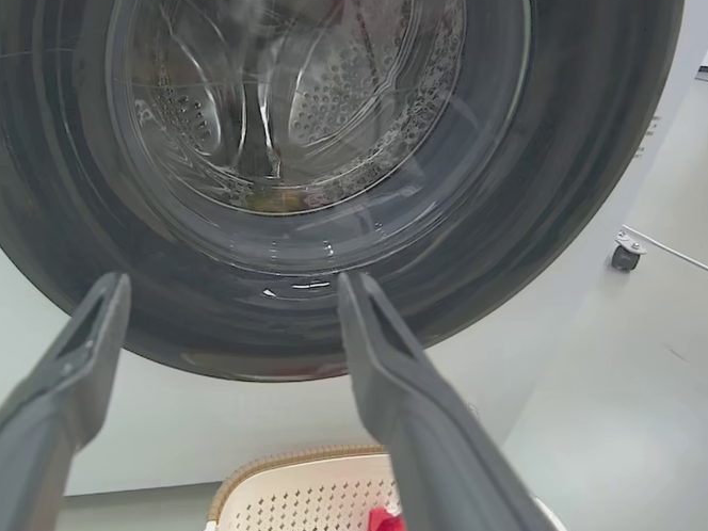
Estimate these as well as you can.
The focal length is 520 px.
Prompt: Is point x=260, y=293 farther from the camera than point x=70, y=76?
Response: yes

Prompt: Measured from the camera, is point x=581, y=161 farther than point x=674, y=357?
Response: no

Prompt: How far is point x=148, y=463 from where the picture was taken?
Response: roughly 51.2 cm

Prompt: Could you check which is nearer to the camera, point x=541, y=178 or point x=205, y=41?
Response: point x=205, y=41

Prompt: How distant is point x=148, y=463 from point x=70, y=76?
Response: roughly 39.5 cm

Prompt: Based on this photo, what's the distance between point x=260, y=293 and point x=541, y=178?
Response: roughly 24.1 cm

